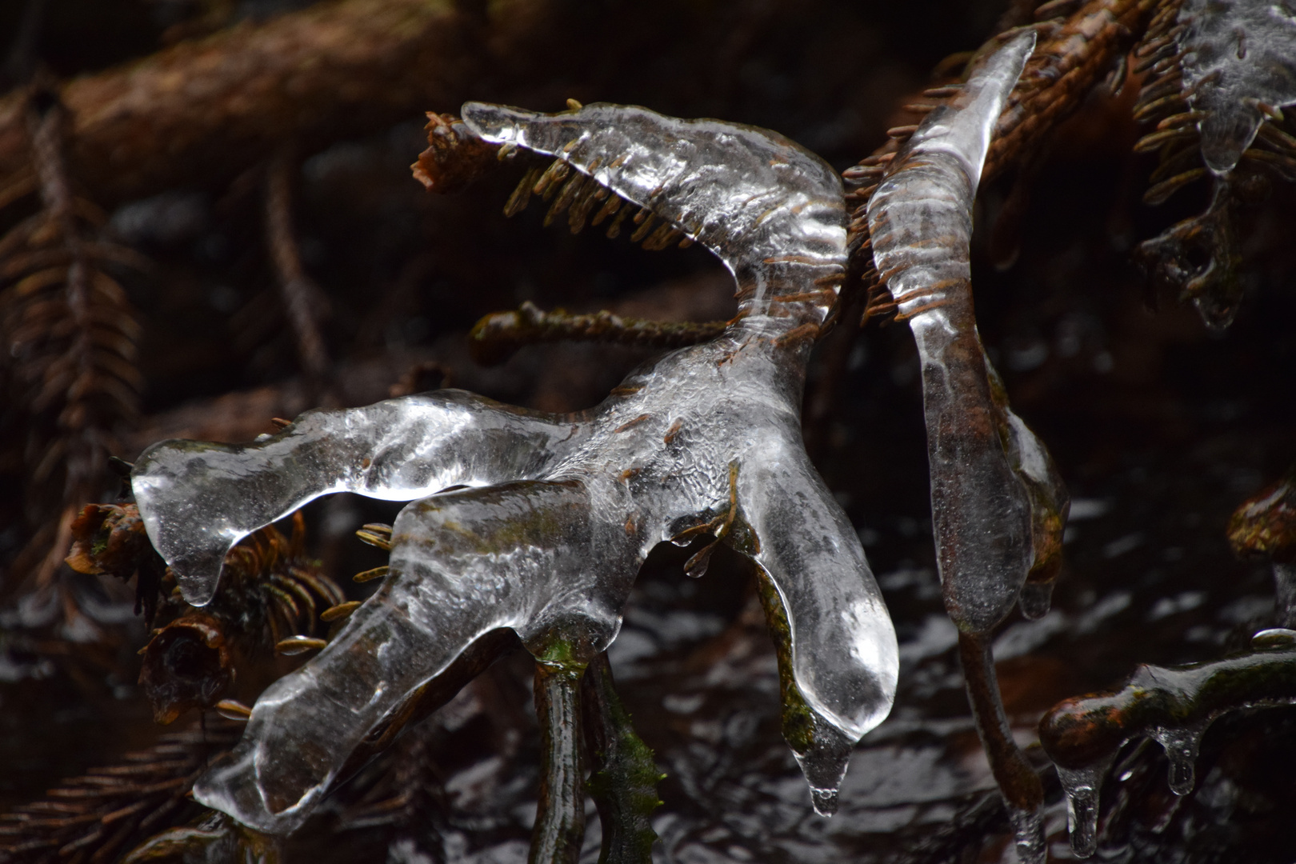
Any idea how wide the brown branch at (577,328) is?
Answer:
0.5 centimeters.
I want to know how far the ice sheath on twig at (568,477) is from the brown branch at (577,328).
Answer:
5.0 centimeters.
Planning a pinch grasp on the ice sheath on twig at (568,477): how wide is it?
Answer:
12.8 centimeters.
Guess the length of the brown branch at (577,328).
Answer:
4.9 centimeters.
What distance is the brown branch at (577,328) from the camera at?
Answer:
25.8 centimeters.
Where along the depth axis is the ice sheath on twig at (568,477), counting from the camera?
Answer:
21.6 centimeters.
